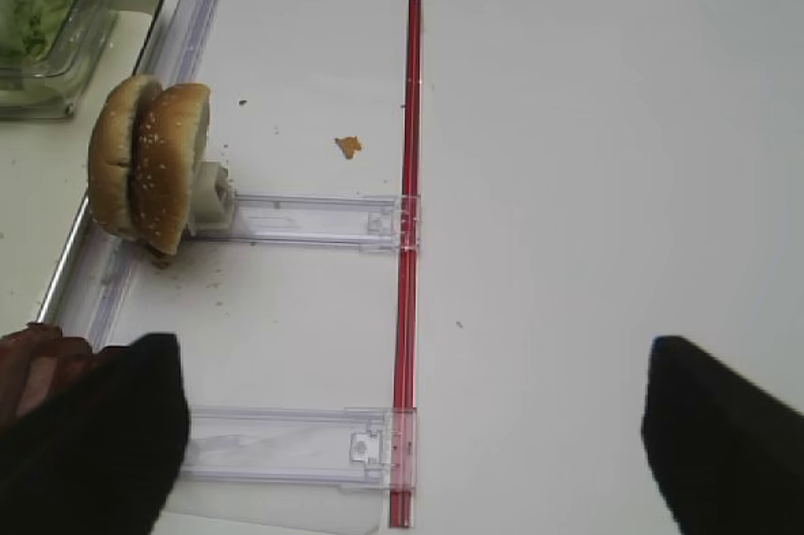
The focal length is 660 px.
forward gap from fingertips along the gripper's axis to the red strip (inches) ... 10.1
